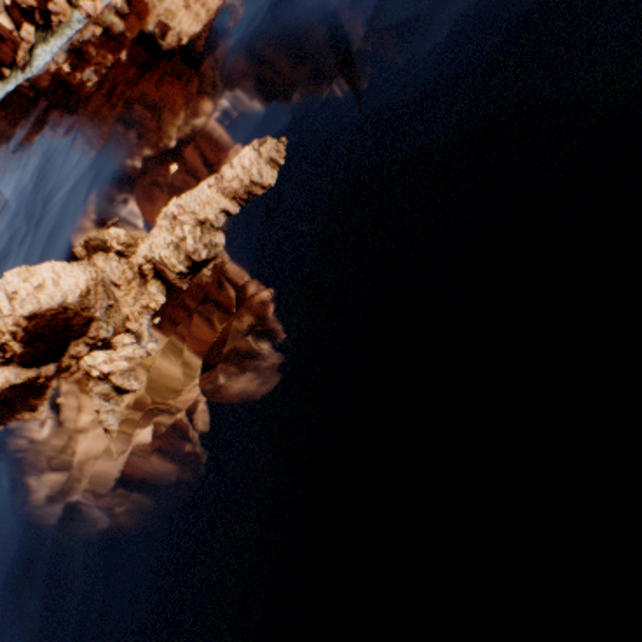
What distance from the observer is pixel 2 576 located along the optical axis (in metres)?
16.8

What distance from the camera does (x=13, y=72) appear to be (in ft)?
182

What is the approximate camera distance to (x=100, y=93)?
3367 centimetres

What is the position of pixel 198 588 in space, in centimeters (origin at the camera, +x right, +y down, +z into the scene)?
(-237, 533, 1135)

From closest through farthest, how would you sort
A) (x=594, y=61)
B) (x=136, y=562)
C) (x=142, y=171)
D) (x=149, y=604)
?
(x=594, y=61) → (x=149, y=604) → (x=136, y=562) → (x=142, y=171)

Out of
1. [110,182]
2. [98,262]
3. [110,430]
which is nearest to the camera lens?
[110,430]

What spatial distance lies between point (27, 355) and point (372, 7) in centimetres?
1595

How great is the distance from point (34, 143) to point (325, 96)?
29313mm

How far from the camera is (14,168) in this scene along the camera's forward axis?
39.5 metres

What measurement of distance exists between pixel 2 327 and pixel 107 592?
10.8 m

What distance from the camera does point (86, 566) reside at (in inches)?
564

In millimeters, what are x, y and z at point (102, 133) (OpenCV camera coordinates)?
(-10742, -9383, 29976)

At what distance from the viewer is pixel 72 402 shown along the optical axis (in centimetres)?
1880

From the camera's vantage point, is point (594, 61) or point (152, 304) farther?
point (152, 304)

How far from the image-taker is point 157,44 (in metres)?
30.6

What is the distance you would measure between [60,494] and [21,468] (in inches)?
127

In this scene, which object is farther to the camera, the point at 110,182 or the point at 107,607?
the point at 110,182

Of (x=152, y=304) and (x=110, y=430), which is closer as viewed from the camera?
(x=110, y=430)

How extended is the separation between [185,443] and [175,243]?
6.32 metres

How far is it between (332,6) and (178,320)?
11.6 meters

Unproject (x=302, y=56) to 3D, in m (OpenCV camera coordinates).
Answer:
(-0.48, -8.65, 18.76)

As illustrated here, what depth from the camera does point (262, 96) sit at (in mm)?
19431

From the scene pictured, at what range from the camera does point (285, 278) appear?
13899mm
